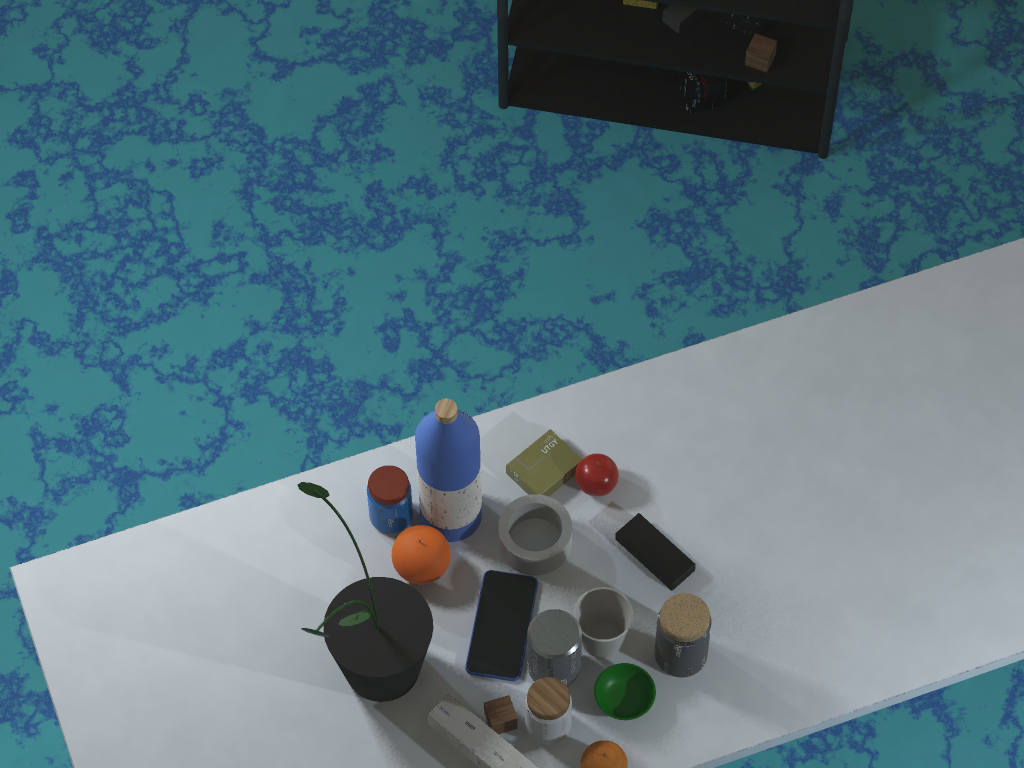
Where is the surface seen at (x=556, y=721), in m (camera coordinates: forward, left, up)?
(4.073, -0.060, -0.453)

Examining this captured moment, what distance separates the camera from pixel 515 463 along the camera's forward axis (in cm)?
432.3

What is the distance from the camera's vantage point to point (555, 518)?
4281mm

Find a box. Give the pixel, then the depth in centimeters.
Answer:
(544,465), 432.1 centimeters

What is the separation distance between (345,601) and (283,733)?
0.21m

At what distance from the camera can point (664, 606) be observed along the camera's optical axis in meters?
4.10

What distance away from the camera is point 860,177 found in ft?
17.84

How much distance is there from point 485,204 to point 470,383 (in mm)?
368

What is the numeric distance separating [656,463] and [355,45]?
1.52 metres

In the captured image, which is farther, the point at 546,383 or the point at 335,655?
the point at 546,383

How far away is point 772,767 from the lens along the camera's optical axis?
16.011 ft

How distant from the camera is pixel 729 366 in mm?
4432

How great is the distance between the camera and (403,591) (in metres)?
4.11

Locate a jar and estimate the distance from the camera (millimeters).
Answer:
[389, 499], 4213 millimeters

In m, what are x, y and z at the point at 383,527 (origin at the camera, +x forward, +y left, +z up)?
(4.280, 0.181, -0.203)

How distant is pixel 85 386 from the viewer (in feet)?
17.17

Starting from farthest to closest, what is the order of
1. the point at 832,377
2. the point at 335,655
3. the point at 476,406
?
the point at 476,406 → the point at 832,377 → the point at 335,655

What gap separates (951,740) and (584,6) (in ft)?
4.78

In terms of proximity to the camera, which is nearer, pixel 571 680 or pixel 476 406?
pixel 571 680
